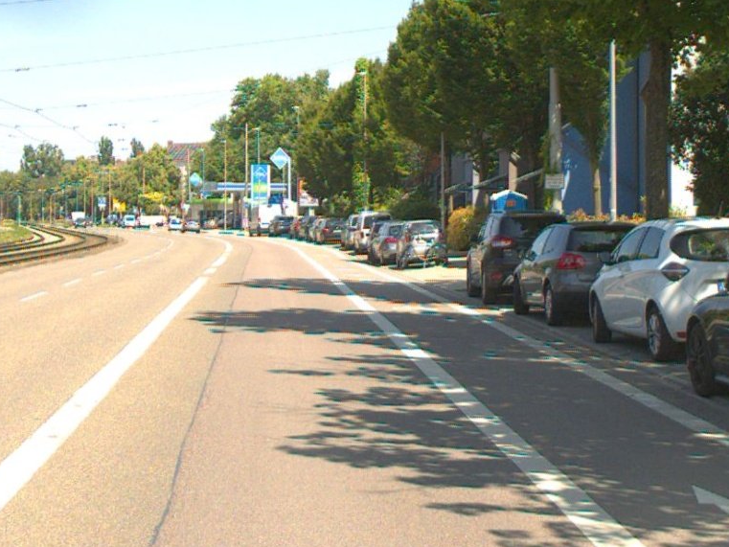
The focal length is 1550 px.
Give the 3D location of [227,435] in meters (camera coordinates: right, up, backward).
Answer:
(-0.97, -1.09, -10.99)

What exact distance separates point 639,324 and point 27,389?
785cm

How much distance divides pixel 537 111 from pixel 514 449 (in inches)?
1827

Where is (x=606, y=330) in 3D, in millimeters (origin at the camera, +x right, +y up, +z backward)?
(3110, -694, -20116)

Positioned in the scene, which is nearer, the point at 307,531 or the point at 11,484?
the point at 307,531

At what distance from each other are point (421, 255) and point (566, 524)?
4229cm

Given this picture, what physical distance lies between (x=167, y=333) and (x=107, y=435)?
30.5 feet

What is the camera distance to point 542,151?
1847 inches

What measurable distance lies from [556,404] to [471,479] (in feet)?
13.9

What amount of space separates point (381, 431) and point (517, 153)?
1862 inches

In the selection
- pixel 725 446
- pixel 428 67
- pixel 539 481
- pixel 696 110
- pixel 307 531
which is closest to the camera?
pixel 307 531

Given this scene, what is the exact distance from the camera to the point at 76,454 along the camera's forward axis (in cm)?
996

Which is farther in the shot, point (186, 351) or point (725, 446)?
point (186, 351)

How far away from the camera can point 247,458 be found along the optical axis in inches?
397

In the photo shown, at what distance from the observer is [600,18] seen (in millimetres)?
30411

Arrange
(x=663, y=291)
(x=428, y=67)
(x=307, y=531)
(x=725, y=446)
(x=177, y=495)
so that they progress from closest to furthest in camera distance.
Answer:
(x=307, y=531)
(x=177, y=495)
(x=725, y=446)
(x=663, y=291)
(x=428, y=67)

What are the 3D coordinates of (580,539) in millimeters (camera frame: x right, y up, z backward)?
(1070, -1261, -7801)

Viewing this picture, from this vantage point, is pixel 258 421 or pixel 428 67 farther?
pixel 428 67

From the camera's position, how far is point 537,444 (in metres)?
11.2

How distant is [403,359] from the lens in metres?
17.4

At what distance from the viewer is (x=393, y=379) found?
15300 millimetres

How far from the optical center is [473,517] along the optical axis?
27.2 feet

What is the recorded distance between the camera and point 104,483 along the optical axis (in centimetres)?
880
